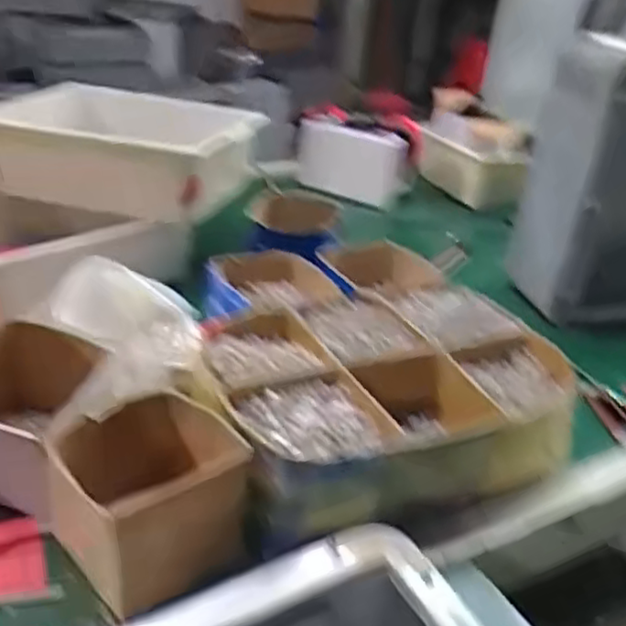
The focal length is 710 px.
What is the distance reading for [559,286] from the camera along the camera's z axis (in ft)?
3.715

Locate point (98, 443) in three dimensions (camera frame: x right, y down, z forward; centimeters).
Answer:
(-19.3, 11.7, 64.4)

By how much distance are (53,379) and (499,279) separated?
2.489ft

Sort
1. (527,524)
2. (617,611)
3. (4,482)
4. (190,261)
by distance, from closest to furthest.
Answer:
(4,482) → (527,524) → (190,261) → (617,611)

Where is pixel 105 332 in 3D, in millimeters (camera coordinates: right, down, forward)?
(-242, 23, 837)

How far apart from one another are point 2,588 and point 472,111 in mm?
1435

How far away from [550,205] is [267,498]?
27.48 inches

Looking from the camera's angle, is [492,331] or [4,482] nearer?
[4,482]

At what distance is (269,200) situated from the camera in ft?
4.237

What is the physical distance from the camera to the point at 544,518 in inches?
29.35

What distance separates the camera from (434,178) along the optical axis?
148.7 centimetres

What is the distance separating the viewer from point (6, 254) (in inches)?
34.57

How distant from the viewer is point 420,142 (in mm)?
1500

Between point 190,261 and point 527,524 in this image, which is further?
point 190,261

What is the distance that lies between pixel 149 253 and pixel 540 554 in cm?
73.3

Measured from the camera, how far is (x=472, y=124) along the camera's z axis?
5.508ft

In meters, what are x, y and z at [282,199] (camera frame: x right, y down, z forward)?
(-0.056, -0.208, 1.300)

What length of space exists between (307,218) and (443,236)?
269 millimetres

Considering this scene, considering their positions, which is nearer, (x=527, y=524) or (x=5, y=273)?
(x=527, y=524)

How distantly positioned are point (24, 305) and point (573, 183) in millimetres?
793

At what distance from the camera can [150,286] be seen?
2.832 feet

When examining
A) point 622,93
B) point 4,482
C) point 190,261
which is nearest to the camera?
point 4,482

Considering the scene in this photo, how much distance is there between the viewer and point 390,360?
78.8 cm
